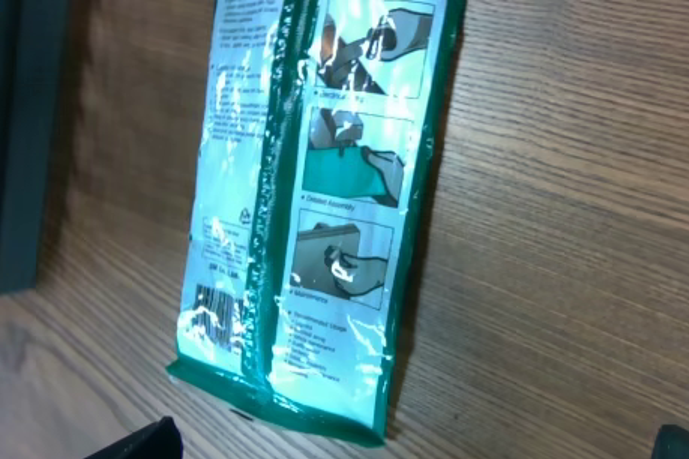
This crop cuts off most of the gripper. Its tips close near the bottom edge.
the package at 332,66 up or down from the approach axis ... Up
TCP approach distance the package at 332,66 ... 16 cm
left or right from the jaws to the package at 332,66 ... Left
